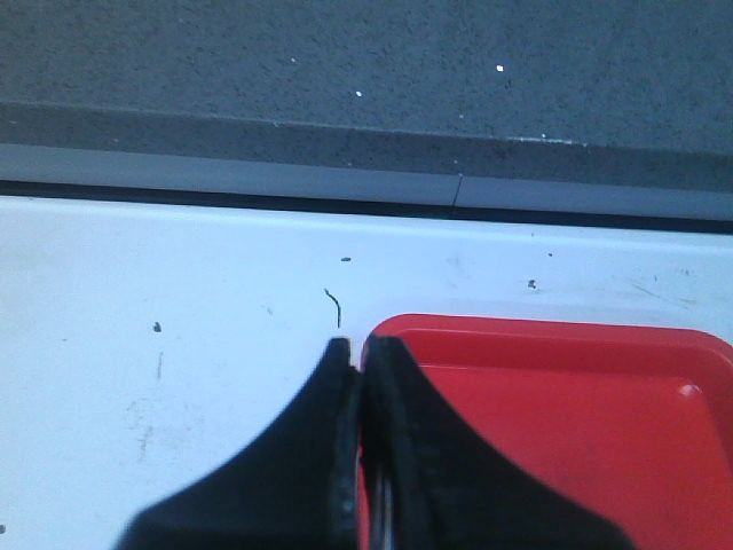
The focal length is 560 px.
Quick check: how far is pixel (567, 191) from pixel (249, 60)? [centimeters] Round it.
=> Approx. 27 centimeters.
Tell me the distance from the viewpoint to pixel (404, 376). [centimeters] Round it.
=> Approx. 10 centimeters.
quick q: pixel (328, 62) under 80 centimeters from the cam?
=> Yep.
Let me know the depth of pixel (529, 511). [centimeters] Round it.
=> Approx. 6 centimeters.
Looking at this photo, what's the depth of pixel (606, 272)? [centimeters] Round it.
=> Approx. 46 centimeters.
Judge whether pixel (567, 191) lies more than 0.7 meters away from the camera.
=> Nope.
